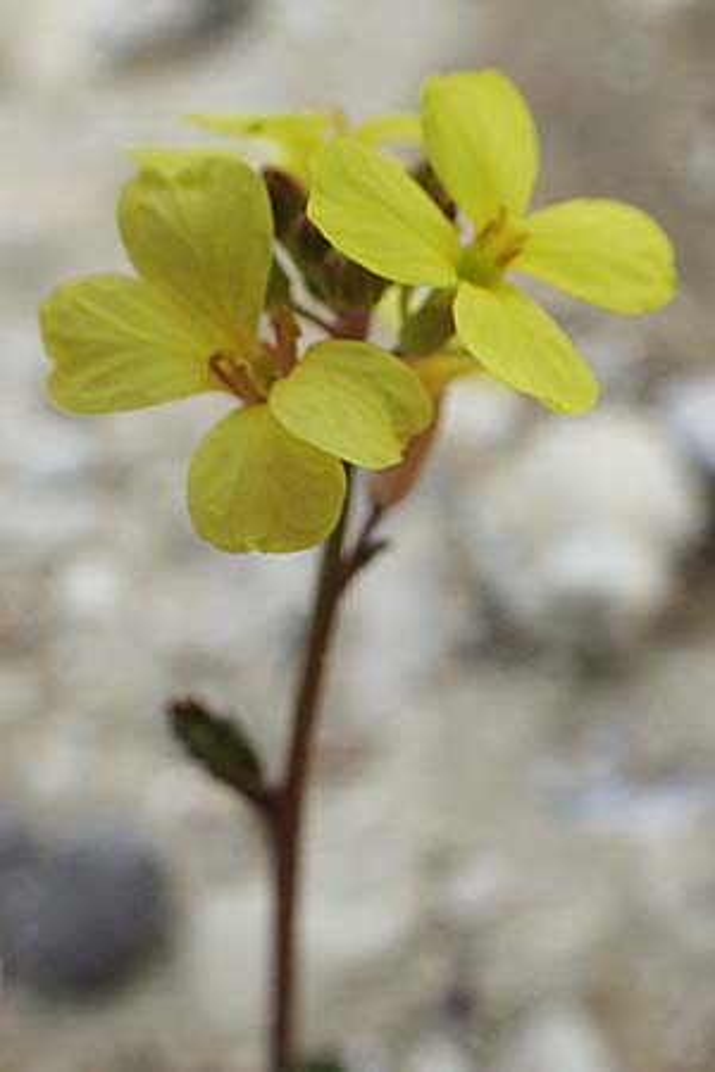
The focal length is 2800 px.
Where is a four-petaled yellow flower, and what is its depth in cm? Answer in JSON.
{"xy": [227, 351], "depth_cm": 14.1}
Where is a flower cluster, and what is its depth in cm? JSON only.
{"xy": [327, 258], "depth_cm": 14.4}
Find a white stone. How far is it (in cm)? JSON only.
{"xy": [585, 527], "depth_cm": 24.5}
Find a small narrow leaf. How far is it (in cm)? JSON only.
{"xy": [218, 746], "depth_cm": 16.0}
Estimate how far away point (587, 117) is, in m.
0.329
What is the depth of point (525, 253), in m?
0.146
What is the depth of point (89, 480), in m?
0.266
